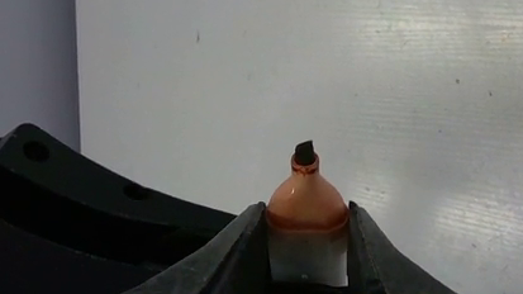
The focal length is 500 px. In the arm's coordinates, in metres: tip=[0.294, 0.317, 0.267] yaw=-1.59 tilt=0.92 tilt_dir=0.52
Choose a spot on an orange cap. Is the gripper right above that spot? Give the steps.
Orange cap: pixel (307, 204)
Going straight down, the gripper lands at: (306, 218)
Offset right in the picture: about 0.009 m
Offset up in the picture: about 0.008 m
Picture right, in the arm's axes = (cos(yaw), sin(yaw)) = (cos(-1.59), sin(-1.59)) = (-0.019, -1.000)
Picture up, in the arm's axes = (-sin(yaw), cos(yaw)) = (1.000, -0.019)
Move = offset right * picture right + offset up * picture up = 0.009 * (-0.019, -1.000) + 0.008 * (1.000, -0.019) = (0.008, -0.009) m
New position = tip + move = (0.294, 0.317) + (0.008, -0.009) = (0.302, 0.308) m
Length of the move = sqrt(0.008^2 + (-0.009)^2) = 0.012 m
Lined up (within 0.02 m)? 0.012 < 0.02, so yes
